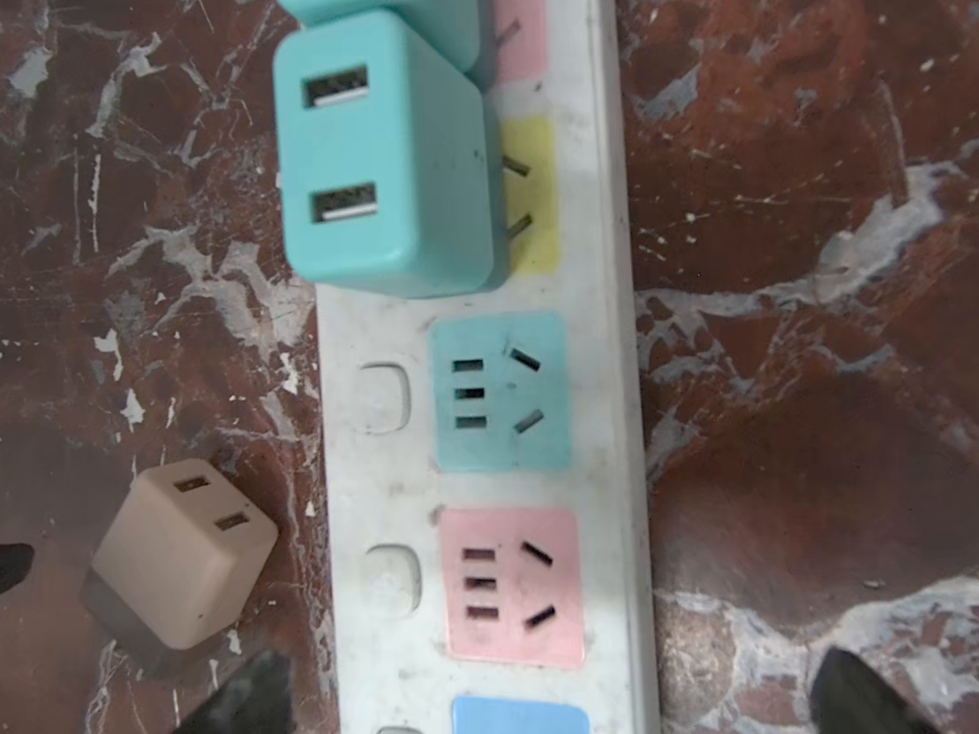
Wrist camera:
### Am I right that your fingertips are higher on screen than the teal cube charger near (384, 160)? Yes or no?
No.

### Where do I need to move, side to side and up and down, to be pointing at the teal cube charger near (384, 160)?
Left 2.4 centimetres, up 6.8 centimetres.

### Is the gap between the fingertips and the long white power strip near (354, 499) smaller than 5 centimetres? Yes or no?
No.

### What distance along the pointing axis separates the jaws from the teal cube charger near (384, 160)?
3.7 centimetres.

